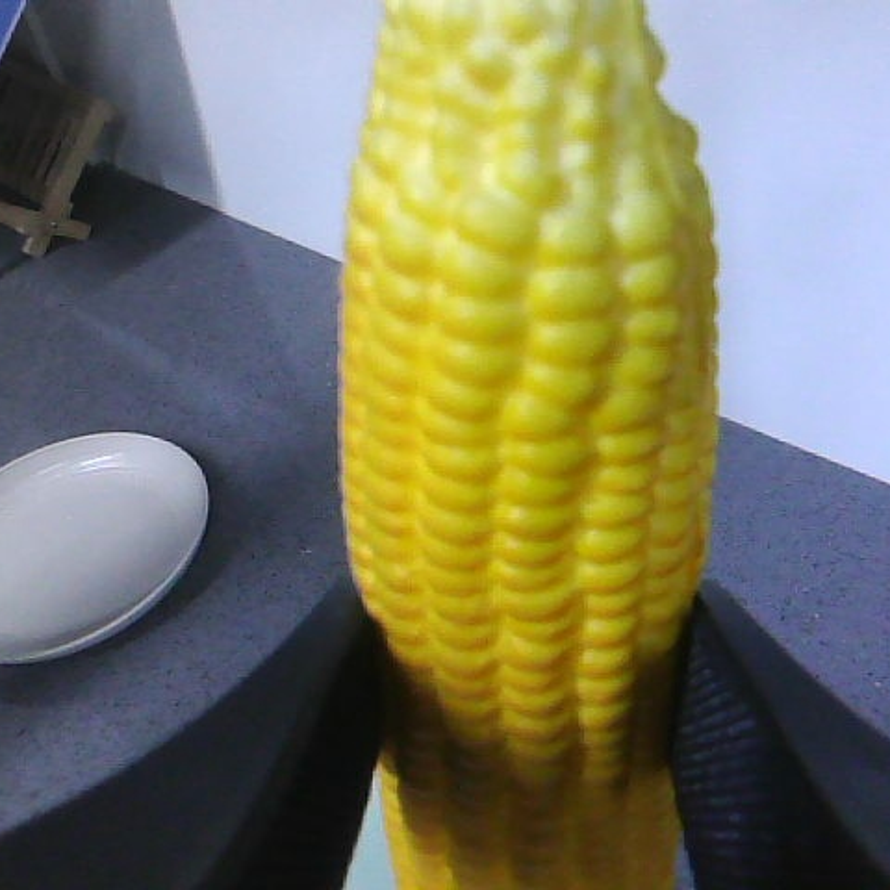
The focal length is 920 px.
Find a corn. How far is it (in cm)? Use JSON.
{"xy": [527, 316], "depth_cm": 7.6}
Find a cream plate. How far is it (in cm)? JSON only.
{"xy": [75, 536], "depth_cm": 67.0}
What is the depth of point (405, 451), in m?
0.09
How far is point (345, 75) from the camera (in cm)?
75.0
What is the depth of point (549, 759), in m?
0.10
